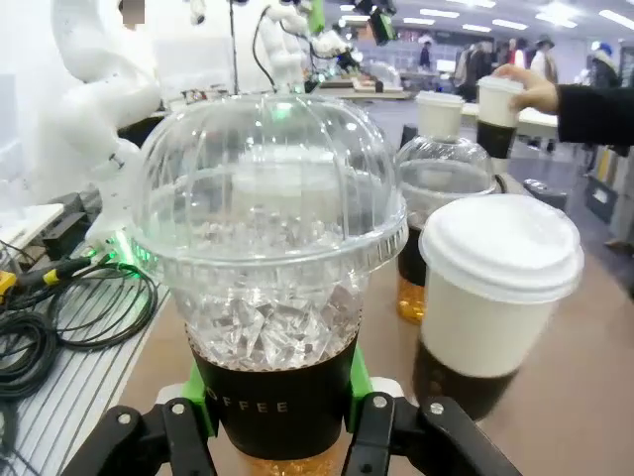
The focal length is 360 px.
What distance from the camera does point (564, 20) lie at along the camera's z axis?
3902 mm

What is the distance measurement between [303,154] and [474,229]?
4.74 inches

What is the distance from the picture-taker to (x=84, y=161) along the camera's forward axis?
1.874ft

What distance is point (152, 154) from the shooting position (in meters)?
0.08

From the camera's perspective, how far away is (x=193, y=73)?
2.00 meters

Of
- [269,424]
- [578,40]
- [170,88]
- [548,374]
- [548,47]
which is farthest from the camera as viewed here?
[578,40]

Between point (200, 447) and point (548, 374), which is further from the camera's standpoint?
point (548, 374)

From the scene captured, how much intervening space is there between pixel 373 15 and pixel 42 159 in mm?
3071

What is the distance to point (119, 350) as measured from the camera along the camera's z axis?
507 mm

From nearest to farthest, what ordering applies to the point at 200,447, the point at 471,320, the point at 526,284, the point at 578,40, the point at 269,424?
the point at 200,447 → the point at 269,424 → the point at 526,284 → the point at 471,320 → the point at 578,40

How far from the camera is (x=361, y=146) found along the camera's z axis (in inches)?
3.30

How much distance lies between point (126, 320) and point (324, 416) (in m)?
0.57

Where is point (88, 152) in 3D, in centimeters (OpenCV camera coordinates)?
(-42.4, -17.7, 55.4)

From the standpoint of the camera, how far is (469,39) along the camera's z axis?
469.5 cm

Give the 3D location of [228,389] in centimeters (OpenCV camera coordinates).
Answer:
(-2.6, 4.0, 9.5)

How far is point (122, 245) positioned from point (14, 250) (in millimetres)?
385

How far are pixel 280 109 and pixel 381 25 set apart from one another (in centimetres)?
37.8

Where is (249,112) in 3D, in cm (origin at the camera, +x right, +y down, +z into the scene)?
(-1.6, -3.2, 8.1)

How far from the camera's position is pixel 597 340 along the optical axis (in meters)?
0.29

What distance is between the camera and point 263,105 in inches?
3.23

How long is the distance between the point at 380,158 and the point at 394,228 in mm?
18

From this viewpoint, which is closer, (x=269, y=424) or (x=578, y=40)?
(x=269, y=424)

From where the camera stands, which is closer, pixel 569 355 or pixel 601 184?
pixel 569 355
